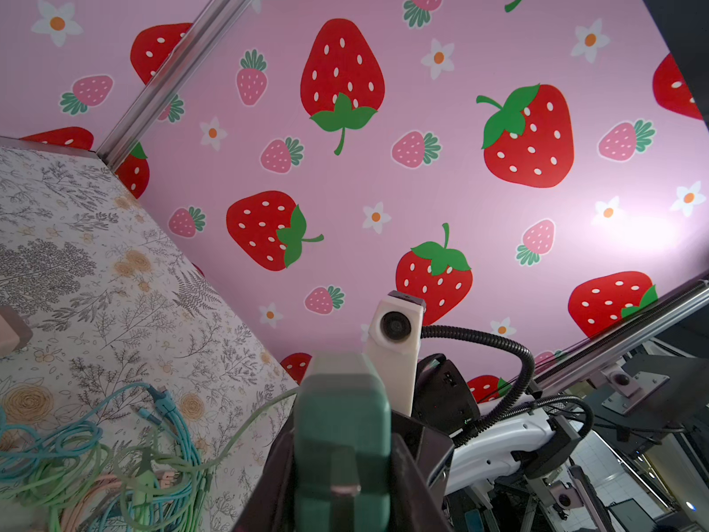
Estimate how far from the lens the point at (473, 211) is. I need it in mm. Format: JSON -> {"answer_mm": 619}
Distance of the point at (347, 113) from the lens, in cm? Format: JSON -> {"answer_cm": 60}
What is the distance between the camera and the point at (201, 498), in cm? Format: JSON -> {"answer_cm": 35}
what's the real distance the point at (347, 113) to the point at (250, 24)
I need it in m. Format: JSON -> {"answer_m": 0.24}
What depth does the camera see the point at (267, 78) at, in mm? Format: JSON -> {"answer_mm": 593}
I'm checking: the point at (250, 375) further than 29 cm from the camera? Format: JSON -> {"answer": true}
